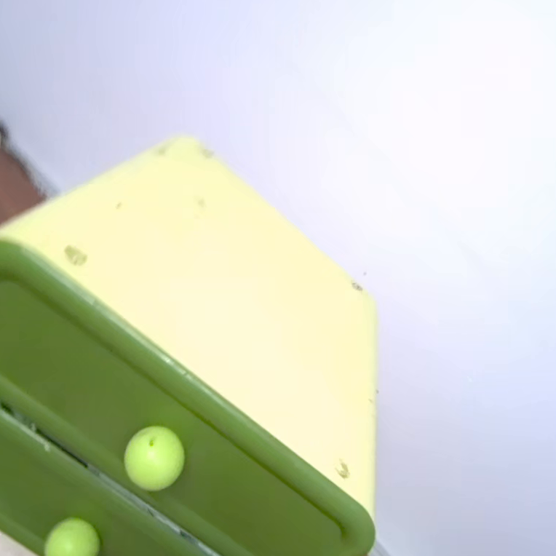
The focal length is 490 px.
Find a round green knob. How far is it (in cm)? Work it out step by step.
Location: (153, 458)
Edges: (131, 481), (176, 436)
Apparent span = √((176 - 131)² + (481 - 436)²) = 64 px
Actual span ≈ 2.5 cm
Depth = focal length × actual span / apparent span = 490 × 2.5 / 64 = 19.1 cm
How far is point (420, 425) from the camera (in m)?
0.506
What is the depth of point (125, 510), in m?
0.227
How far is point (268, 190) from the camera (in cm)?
50.7
